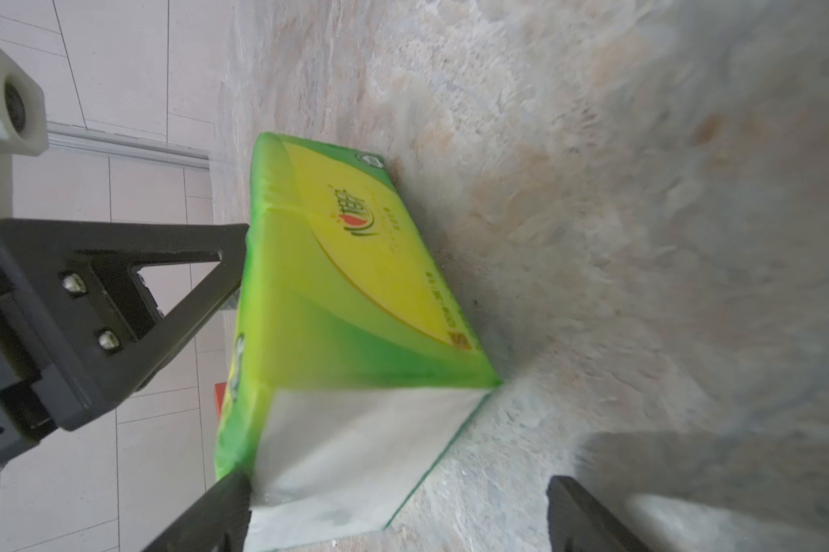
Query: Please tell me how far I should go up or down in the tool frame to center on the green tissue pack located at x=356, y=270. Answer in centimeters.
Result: 4.7 up
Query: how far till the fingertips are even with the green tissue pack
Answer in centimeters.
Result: 3.5
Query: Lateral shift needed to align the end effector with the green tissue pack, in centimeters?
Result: 1.3 left
